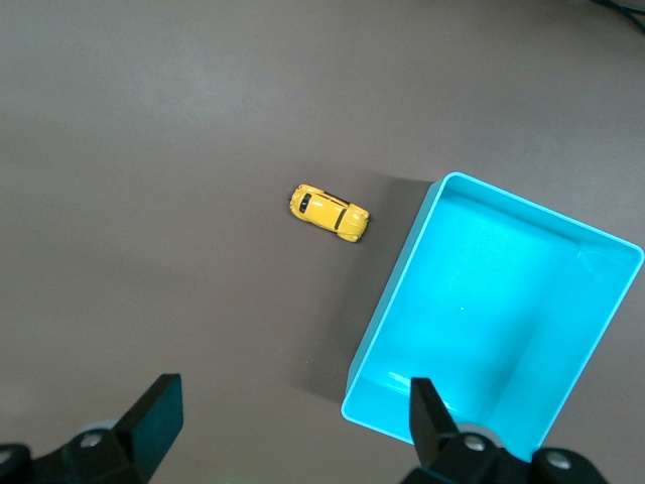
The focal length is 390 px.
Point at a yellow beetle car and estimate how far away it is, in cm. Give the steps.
Pixel: (316, 207)
Opposite edges: (292, 195), (365, 229)
Size in pixels = sqrt((365 - 292)**2 + (229 - 195)**2) = 81 px
Physical size ~ 10.6 cm
Distance from the camera = focal length * physical size / size in pixels = 390 * 10.6 / 81 = 51.0 cm
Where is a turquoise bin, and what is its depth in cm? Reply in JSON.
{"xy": [505, 291], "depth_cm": 53.8}
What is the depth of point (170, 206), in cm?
54.6
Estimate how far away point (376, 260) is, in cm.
54.3
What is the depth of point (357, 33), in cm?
49.9
